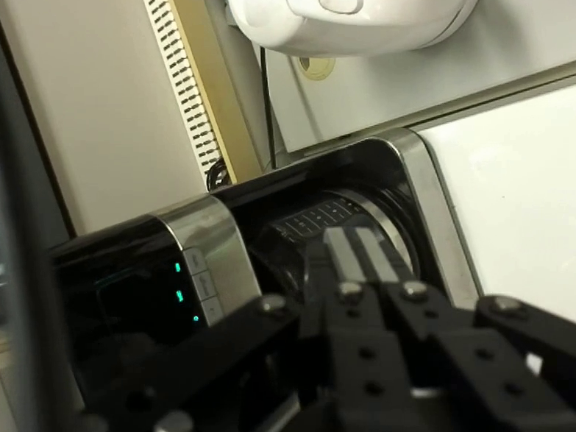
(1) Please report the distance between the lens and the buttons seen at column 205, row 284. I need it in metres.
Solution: That's 0.325 metres.
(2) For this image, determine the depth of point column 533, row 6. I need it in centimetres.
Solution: Around 52.6 centimetres.
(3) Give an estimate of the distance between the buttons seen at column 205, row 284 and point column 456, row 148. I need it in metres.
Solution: roughly 0.264 metres
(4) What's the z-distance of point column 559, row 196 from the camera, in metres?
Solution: 0.429 metres from the camera.
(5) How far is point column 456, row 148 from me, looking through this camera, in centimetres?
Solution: Maybe 47.3 centimetres.
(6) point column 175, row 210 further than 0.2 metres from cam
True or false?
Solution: true
